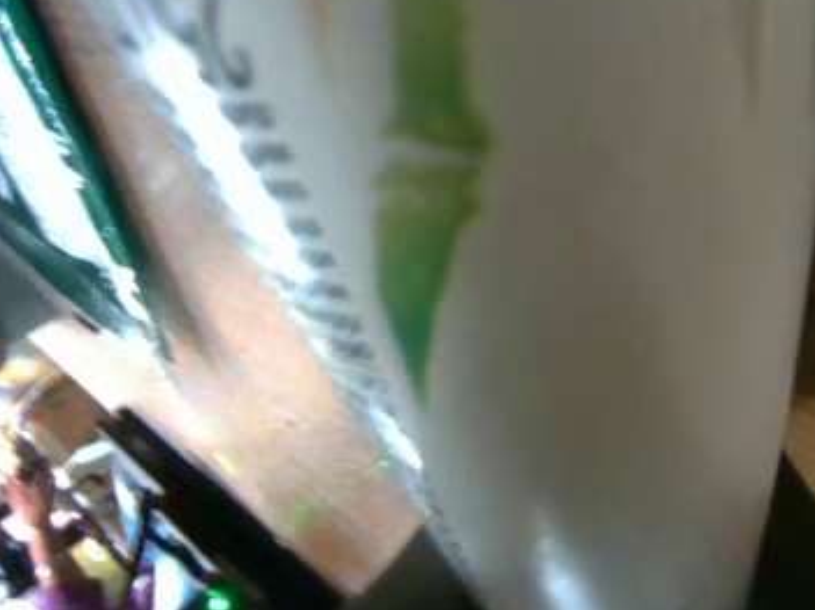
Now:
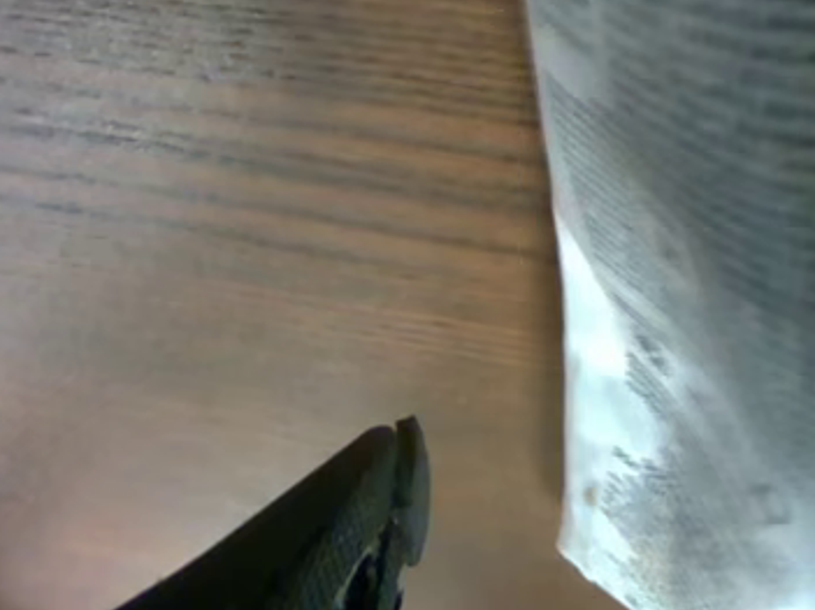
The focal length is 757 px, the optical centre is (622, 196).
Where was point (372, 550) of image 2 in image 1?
on the gripper
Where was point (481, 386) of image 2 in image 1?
out of view
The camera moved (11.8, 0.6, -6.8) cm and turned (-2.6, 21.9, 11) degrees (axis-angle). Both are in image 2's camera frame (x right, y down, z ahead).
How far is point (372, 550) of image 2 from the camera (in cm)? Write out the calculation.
Same point in image 1: it moves with the camera, so can't triangulate
Depth: about 7.9 cm
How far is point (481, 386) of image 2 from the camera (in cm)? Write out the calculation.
Same point in image 1: out of view, so can't triangulate
Depth: about 15.9 cm
